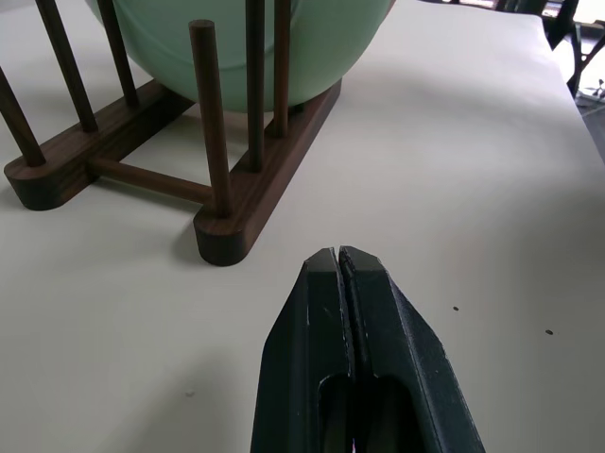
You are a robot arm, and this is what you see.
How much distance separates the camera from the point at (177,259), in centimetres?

17.0

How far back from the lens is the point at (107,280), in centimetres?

15.8

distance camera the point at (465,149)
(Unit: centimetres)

25.8

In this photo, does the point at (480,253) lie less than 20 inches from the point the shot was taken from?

Yes.

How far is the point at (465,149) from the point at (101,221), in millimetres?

232

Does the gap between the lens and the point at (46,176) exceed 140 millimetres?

Yes.

